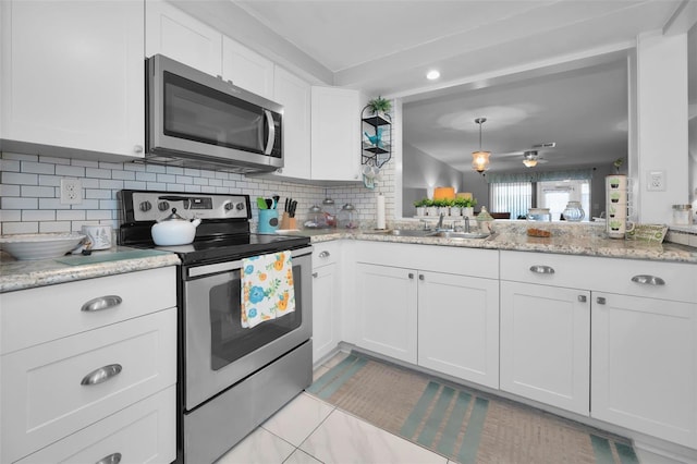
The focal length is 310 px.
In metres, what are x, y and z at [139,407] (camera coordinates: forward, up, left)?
(1.15, -0.64, 0.76)

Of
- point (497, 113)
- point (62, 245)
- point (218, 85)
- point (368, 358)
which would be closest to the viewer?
point (62, 245)

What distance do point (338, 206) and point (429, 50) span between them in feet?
5.06

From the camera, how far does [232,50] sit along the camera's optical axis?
74.7 inches

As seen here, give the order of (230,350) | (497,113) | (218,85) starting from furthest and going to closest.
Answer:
1. (497,113)
2. (218,85)
3. (230,350)

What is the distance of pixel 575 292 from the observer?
155 centimetres

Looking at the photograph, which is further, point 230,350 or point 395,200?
point 395,200

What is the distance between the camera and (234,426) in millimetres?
1442

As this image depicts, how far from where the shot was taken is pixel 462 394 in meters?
1.87

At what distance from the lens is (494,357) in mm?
1771

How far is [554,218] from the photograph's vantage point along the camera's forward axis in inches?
353

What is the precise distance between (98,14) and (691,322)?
2.82 meters

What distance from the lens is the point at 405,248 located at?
6.77ft

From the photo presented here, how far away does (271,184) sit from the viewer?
8.51 ft

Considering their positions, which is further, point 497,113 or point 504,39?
point 497,113

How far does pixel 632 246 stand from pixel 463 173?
9543 mm

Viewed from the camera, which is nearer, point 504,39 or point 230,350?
point 230,350

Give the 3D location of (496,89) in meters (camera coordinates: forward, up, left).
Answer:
(3.63, 1.64, -1.70)

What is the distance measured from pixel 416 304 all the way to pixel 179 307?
4.48 feet

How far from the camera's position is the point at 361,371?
7.00 feet

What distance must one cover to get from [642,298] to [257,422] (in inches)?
74.2

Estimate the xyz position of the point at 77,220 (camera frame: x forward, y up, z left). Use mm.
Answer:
(1517, 55, 1305)

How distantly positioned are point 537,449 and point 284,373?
128cm
